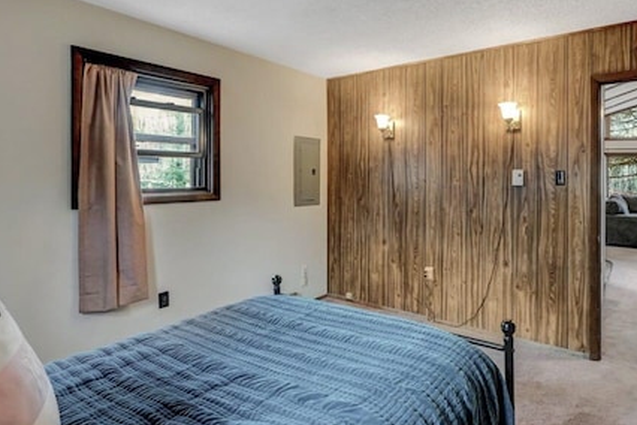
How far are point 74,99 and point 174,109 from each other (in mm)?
715

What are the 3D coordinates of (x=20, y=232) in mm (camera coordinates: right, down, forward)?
(-1661, 93, 2660)

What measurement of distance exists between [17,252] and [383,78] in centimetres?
312

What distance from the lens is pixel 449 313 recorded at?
372 cm

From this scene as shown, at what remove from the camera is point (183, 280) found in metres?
3.41

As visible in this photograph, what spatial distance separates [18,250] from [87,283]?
42 cm

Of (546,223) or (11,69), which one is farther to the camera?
(546,223)

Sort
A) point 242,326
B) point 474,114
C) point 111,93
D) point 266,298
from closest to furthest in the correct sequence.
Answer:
point 242,326
point 266,298
point 111,93
point 474,114

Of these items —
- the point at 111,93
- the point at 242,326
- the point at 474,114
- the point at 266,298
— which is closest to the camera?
the point at 242,326

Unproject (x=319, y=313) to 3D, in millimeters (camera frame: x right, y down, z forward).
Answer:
(22, 479, 2086)

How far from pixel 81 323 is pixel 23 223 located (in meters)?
0.72

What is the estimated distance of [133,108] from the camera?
3143 millimetres

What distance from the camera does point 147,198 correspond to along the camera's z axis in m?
3.16

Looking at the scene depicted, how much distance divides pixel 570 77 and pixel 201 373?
3.08 m

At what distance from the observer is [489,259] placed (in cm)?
342

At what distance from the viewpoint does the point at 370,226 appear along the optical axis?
4.24m

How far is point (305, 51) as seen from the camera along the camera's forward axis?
3.56 meters

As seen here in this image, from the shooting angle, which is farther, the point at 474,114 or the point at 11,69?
the point at 474,114

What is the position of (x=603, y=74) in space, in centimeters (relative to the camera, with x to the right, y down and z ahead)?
(209, -101, 269)

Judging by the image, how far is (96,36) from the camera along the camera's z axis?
282 centimetres

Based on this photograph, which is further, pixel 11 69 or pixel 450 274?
pixel 450 274

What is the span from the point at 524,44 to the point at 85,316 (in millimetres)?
3700

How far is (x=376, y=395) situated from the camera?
1.32 m
